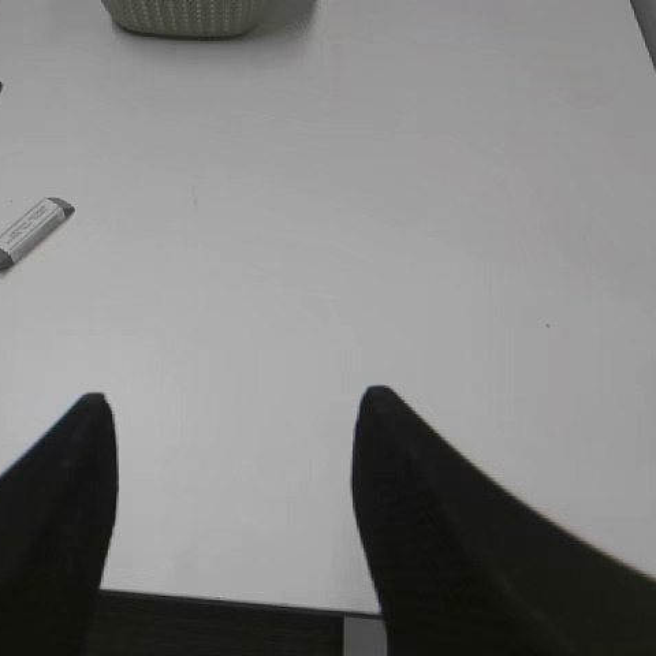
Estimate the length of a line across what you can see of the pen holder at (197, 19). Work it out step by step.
Actual size ~ 10.9 cm
Edges: (114, 19), (260, 19)
Size in pixels = 260 - 114 = 146 px
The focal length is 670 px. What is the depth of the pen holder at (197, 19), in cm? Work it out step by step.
Distance = focal length * actual size / size in pixels = 670 * 10.9 / 146 = 50.0 cm
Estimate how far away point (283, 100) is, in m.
0.478
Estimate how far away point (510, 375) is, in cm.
36.5
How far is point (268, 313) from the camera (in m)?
0.385
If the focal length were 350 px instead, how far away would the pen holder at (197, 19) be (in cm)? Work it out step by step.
Distance = focal length * actual size / size in pixels = 350 * 10.9 / 146 = 26.1 cm
